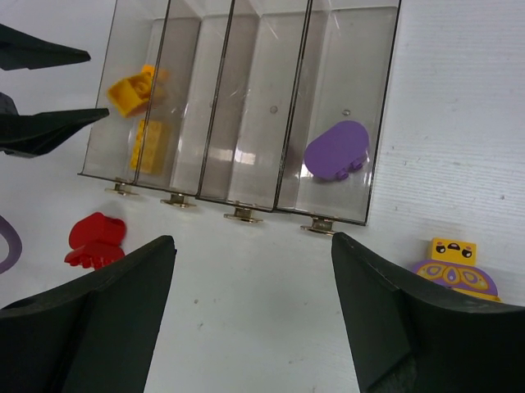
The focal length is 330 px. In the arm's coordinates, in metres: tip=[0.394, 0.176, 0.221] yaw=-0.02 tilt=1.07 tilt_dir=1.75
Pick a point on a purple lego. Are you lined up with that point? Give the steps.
Purple lego: pixel (336, 150)
Going straight down, the gripper lands at: (326, 244)
Gap right in the image ~ 0.020 m
Gap up in the image ~ 0.085 m
Image right, in the arm's axes = (cos(yaw), sin(yaw)) = (cos(-0.02), sin(-0.02)) = (1.000, -0.020)
Image up, in the arm's axes = (-sin(yaw), cos(yaw)) = (0.020, 1.000)
Move = gap right * image right + gap up * image up = 0.020 * (1.000, -0.020) + 0.085 * (0.020, 1.000) = (0.022, 0.085) m
Goal = tip + move = (0.394, 0.176) + (0.022, 0.085) = (0.416, 0.261) m
Length of the move = sqrt(0.022**2 + 0.085**2) = 0.088 m
Lined up (within 0.02 m)? 0.088 >= 0.02, so no
